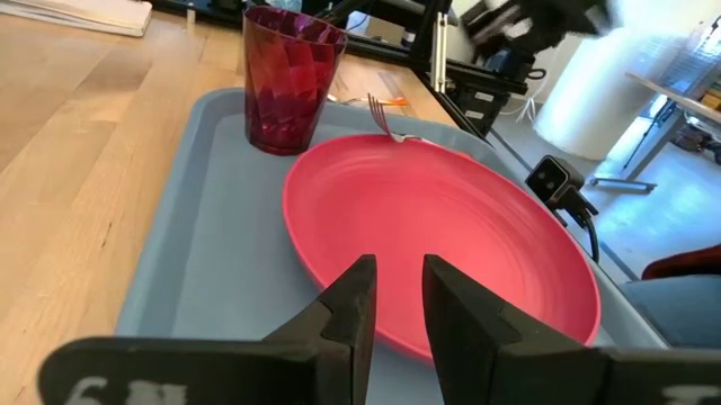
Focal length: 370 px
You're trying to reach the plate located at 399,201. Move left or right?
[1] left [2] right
2
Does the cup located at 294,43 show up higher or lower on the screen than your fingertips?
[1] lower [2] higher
2
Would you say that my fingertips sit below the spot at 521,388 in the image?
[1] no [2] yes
1
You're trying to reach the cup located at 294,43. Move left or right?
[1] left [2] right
1
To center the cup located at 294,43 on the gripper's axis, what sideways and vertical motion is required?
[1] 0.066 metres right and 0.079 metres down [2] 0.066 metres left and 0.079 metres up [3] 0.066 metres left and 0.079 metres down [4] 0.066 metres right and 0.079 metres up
2
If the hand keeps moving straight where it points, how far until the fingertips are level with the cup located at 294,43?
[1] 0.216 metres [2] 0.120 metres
1
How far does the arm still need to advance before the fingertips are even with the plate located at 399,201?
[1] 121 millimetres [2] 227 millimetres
2
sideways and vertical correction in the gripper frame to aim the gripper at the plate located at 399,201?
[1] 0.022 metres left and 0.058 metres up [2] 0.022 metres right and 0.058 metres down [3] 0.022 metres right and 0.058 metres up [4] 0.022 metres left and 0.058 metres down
2
